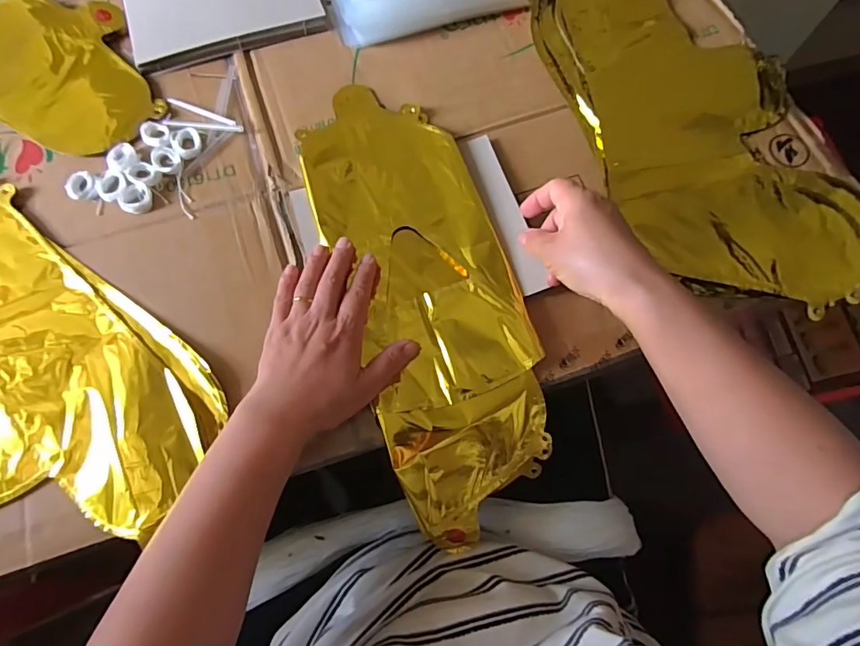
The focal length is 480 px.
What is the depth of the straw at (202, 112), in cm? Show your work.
Endpoints: (167, 98), (236, 125)
Real span ≈ 7.2 cm
Span in pixels = √((236 - 167)² + (125 - 98)²) = 74 px
Depth = focal length · real span / span in pixels = 480 · 7.2 / 74 = 46.7 cm
